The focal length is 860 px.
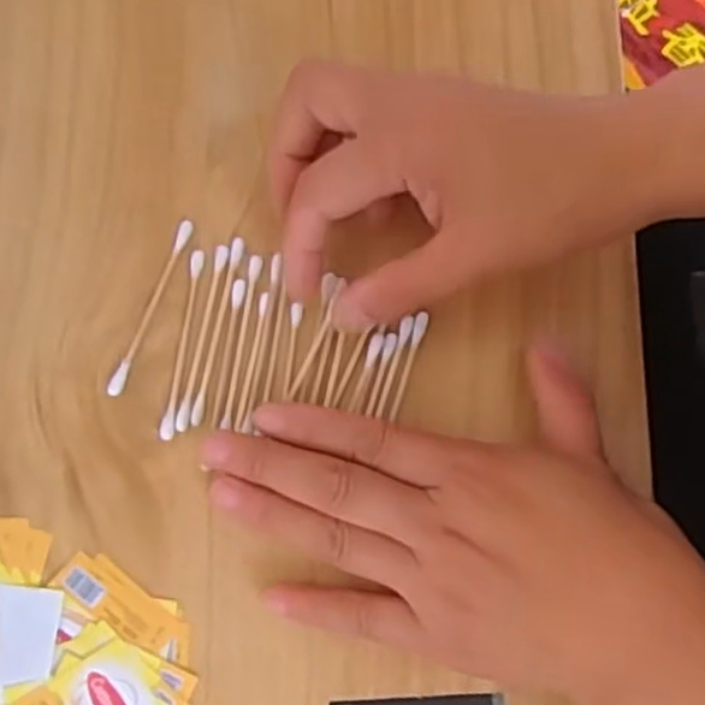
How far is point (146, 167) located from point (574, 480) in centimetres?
19.7

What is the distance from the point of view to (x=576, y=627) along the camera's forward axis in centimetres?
25.3

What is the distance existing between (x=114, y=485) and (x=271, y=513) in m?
0.060

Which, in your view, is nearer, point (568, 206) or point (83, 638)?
point (568, 206)

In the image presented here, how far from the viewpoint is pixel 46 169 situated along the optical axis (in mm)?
330

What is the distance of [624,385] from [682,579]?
0.094 meters

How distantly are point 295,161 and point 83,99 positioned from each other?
10.0 cm

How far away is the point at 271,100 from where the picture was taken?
0.341 m

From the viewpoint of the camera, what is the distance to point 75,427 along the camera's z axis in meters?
0.309

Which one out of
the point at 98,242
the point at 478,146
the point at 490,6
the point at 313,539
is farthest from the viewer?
the point at 490,6

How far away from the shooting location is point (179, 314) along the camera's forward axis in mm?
318

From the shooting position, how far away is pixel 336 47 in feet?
1.144

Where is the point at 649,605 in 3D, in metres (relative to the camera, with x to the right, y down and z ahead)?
(0.085, 0.073, 0.245)

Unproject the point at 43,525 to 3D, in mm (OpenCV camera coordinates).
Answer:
(-110, 61, 300)

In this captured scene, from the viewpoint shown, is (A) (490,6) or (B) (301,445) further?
(A) (490,6)

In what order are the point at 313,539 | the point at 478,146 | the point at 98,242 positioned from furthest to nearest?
the point at 98,242
the point at 313,539
the point at 478,146

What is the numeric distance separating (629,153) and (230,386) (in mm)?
155

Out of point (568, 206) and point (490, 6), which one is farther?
point (490, 6)

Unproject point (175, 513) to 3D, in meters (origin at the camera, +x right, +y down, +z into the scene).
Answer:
(-0.064, 0.058, 0.305)

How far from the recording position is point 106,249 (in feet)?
1.060

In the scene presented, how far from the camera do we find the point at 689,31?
964mm

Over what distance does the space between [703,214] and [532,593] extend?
12.8 cm

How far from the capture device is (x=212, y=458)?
29.5 cm
